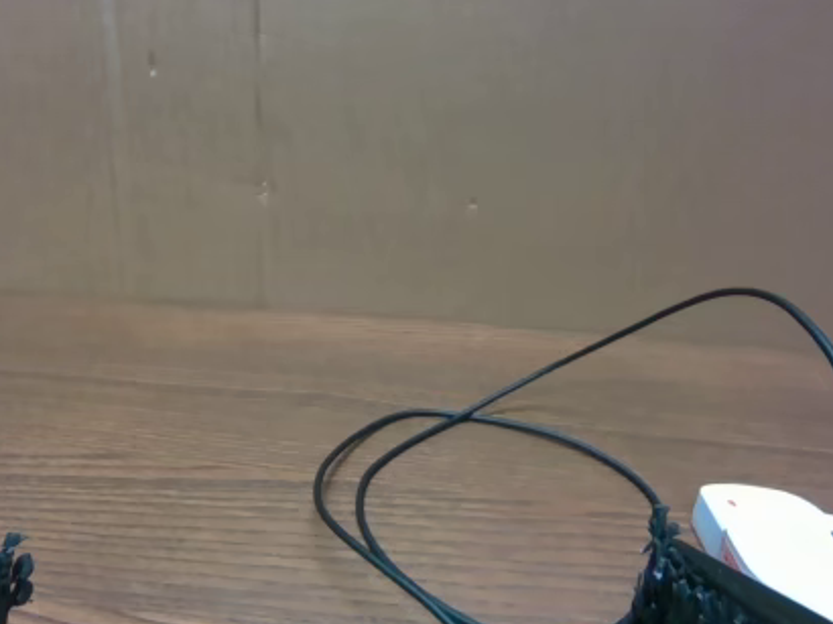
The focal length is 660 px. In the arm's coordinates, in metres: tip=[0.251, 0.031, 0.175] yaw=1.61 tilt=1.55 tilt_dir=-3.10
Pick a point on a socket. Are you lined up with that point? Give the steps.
Socket: pixel (819, 543)
Spot straight below the gripper: below the picture
Gap right in the picture ≈ 0.212 m
Gap up in the picture ≈ 0.144 m
Picture right, in the arm's axes = (cos(yaw), sin(yaw)) = (cos(1.61), sin(1.61)) = (-0.039, 0.999)
Picture up, in the arm's axes = (-sin(yaw), cos(yaw)) = (-0.999, -0.039)
Move = gap right * picture right + gap up * picture up = 0.212 * (-0.039, 0.999) + 0.144 * (-0.999, -0.039) = (-0.152, 0.206) m
Target = tip + move = (0.251, 0.031) + (-0.152, 0.206) = (0.099, 0.237) m
Length of the move = sqrt((-0.152)^2 + 0.206^2) = 0.256 m
Lined up (within 0.02 m)? 0.256 >= 0.02, so no
